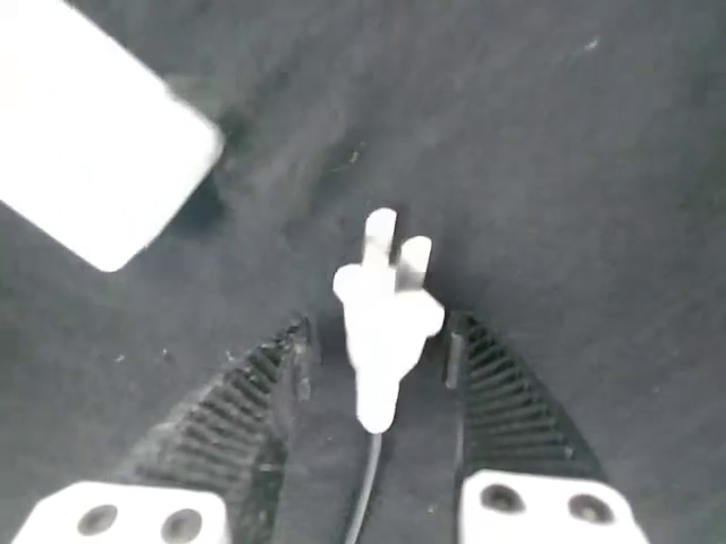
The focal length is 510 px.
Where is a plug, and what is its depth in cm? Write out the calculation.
Position in the image: (383, 304)
Opposite edges: (345, 327), (442, 309)
Span in pixels = √((442 - 345)² + (327 - 309)²) = 99 px
Real span ≈ 2.2 cm
Depth = focal length × real span / span in pixels = 510 × 2.2 / 99 = 11.3 cm
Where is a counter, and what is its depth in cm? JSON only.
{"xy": [567, 136], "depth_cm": 10.2}
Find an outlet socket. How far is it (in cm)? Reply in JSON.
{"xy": [96, 147], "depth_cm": 8.8}
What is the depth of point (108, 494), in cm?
7.4
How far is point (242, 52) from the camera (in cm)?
9.6
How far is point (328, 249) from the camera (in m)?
0.113
